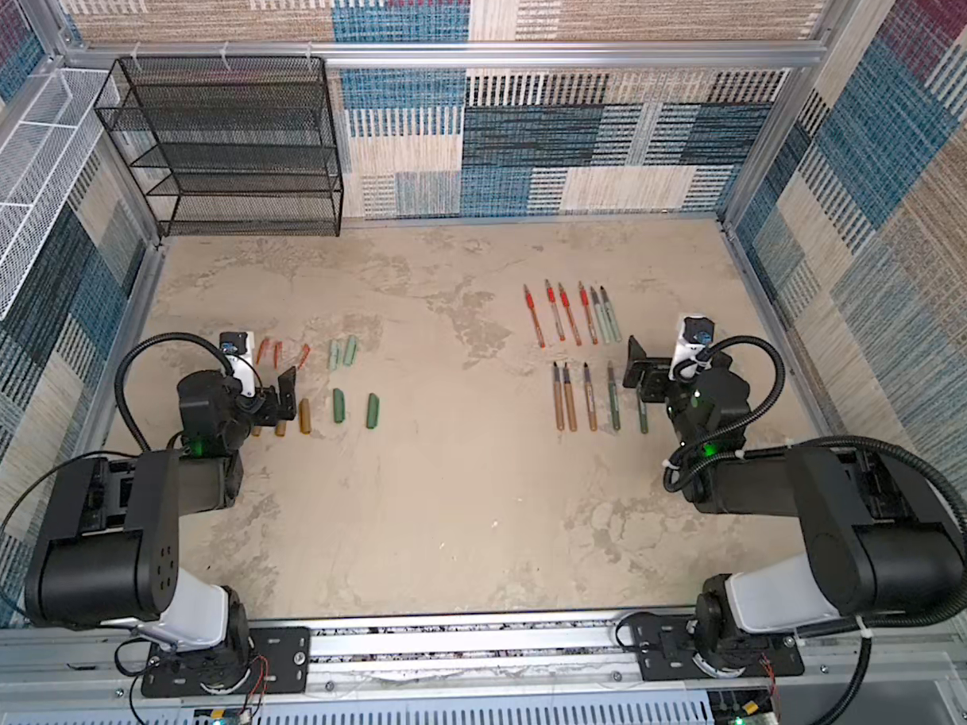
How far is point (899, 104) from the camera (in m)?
0.818
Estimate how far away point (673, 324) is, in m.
1.073
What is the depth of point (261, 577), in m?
0.815
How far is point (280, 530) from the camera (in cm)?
85.6
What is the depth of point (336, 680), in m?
0.739
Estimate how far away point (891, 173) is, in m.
0.841
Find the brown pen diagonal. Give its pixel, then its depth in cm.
(558, 382), 99.0 cm
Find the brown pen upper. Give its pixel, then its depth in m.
(590, 402), 0.961 m
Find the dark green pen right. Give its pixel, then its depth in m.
(613, 391), 0.976 m
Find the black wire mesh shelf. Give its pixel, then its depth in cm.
(217, 145), 111.1 cm
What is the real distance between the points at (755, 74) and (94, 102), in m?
1.053
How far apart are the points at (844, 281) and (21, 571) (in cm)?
129.7
